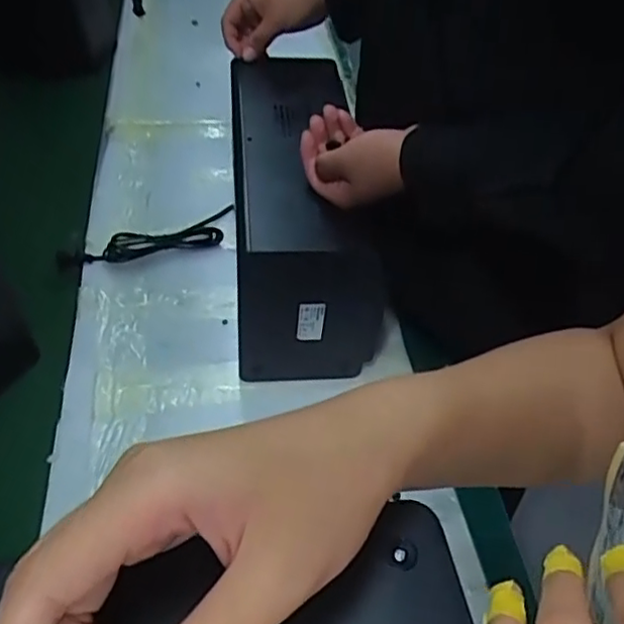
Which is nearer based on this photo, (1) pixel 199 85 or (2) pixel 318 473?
(2) pixel 318 473

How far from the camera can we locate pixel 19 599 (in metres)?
0.160

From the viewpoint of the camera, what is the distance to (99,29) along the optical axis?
1162mm

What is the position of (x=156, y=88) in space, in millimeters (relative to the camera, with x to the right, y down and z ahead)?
(-285, -409, 1185)

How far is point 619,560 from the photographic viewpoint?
21.8 cm

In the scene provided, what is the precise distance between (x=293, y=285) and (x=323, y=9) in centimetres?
37.8

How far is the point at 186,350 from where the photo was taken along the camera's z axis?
733 millimetres

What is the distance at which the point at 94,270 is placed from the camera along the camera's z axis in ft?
2.612

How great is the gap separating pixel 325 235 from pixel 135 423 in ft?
0.897

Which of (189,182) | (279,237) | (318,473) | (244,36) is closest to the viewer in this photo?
(318,473)

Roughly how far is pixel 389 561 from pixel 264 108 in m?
0.578

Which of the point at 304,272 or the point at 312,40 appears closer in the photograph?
the point at 304,272

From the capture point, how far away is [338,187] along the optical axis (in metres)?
0.581

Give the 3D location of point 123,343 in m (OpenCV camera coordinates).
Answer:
(-0.211, 0.036, 0.727)

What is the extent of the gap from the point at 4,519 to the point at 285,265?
1.275 ft

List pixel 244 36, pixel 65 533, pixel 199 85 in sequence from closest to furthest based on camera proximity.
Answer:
pixel 65 533, pixel 244 36, pixel 199 85

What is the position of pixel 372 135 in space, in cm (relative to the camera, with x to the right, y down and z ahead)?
(5.1, -15.0, 55.2)

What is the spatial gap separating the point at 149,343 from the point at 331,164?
0.302 m

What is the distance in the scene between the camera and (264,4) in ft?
2.521

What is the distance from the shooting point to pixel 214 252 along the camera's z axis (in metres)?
0.834

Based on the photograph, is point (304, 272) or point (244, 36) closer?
point (304, 272)

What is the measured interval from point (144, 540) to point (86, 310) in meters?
0.629

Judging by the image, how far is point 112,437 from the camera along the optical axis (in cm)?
64.4
